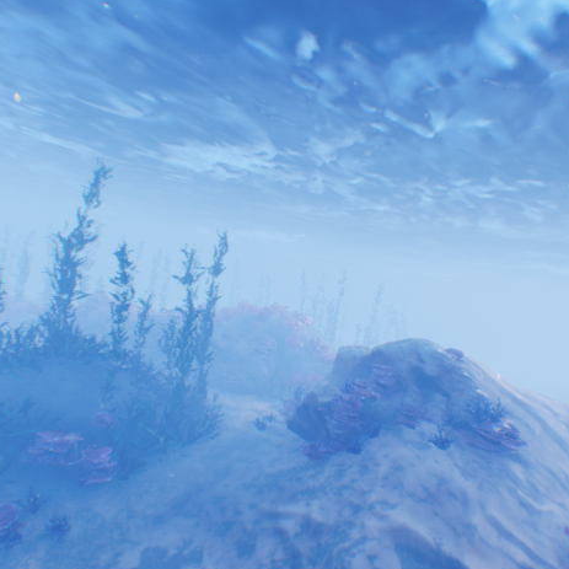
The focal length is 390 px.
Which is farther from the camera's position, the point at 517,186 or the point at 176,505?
the point at 517,186

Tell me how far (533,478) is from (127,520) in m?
10.3

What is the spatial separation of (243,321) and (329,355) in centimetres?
653

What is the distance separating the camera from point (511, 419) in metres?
11.3

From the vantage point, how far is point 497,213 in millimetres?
24419

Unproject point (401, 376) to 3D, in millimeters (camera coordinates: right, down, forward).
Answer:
(3706, 2928, 12090)

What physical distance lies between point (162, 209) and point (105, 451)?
131 feet

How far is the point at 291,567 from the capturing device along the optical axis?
7.67m

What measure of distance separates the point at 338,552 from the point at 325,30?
1264cm

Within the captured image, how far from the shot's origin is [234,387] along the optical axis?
2071 centimetres

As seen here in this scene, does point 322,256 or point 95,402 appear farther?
point 322,256

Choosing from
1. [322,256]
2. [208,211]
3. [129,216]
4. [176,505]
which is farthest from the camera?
[322,256]

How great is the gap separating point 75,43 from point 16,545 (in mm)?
14902

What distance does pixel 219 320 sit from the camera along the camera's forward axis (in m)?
25.3

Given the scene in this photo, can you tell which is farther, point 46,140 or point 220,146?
point 46,140

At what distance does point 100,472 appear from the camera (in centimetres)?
1089

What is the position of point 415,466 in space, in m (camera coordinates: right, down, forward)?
(3.26, 4.50, 9.33)

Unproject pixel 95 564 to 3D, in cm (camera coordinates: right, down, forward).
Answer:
(-403, 601, 837)

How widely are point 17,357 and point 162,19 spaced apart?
11.2 metres

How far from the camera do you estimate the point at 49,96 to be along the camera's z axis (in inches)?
758

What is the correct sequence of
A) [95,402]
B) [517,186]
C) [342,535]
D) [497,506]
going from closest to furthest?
[342,535] < [497,506] < [95,402] < [517,186]

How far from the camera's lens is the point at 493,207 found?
76.5ft

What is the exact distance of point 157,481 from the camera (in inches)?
429
